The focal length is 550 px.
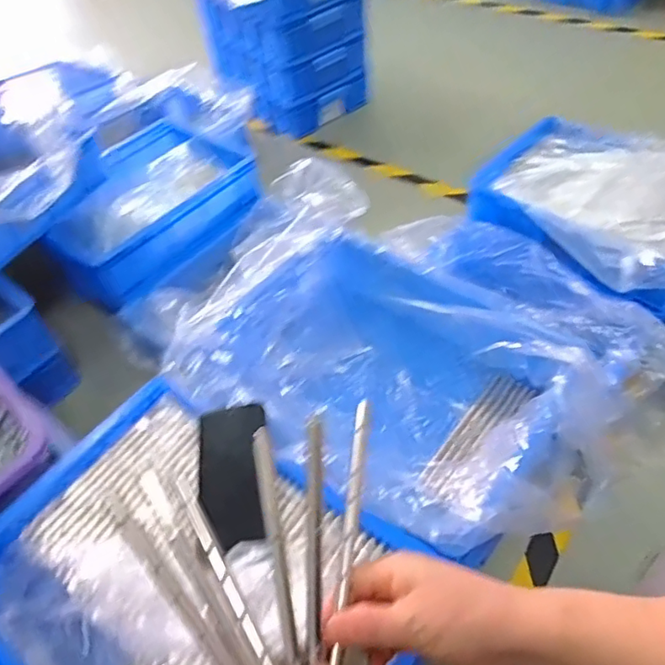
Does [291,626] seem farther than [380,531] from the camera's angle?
No

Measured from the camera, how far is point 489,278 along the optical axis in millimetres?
1045

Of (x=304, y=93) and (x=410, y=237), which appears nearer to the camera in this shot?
(x=410, y=237)

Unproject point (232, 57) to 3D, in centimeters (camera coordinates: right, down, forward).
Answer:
(-28.1, -77.5, 154.8)

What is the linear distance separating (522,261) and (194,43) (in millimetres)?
1656

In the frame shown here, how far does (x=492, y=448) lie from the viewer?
558mm

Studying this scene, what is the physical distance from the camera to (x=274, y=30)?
138.2cm

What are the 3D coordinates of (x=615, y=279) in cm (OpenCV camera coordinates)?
(45.6, -8.5, 88.4)

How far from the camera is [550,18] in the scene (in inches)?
90.28

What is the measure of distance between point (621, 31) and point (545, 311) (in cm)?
176.3

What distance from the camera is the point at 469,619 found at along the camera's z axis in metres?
0.305

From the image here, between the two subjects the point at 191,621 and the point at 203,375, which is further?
the point at 203,375

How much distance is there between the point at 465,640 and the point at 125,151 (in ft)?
3.854

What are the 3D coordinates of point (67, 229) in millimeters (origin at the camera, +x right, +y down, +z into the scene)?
(-518, -202, 1075)

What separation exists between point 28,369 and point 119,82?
1060 mm

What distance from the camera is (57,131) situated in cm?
99.0

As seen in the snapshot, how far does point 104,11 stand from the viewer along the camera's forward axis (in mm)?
2076

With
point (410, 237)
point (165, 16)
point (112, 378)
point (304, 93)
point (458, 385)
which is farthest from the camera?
point (165, 16)

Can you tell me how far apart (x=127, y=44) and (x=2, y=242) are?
5.100 ft

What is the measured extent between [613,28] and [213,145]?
182.6 centimetres

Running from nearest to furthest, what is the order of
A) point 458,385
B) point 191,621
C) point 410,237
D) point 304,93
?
point 191,621, point 458,385, point 410,237, point 304,93

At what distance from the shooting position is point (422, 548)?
0.508 m

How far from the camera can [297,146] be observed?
1.597 meters
